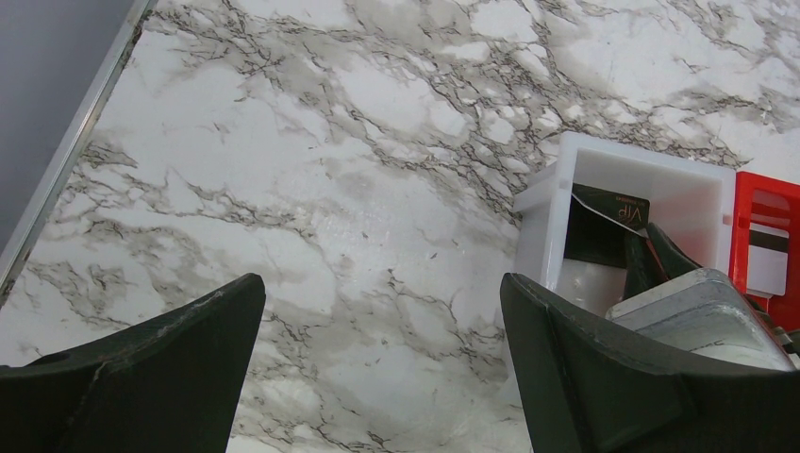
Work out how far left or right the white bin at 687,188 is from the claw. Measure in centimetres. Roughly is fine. It's 21 cm to the right.
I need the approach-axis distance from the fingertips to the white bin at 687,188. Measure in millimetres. 121 mm in the pointing direction.
